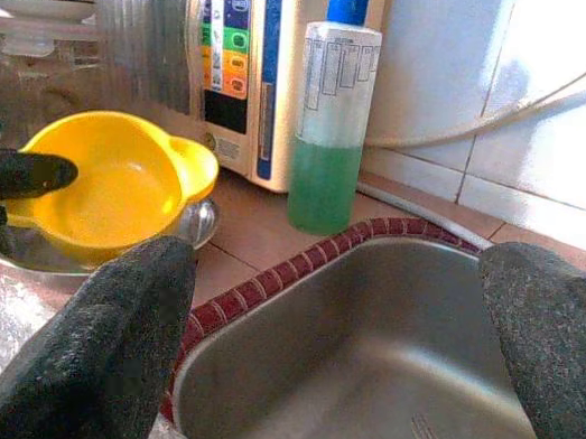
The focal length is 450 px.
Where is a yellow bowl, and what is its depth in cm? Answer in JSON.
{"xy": [141, 173], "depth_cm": 32.8}
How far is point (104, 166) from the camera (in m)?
0.324
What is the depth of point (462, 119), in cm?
46.8
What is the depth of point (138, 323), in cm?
7.1
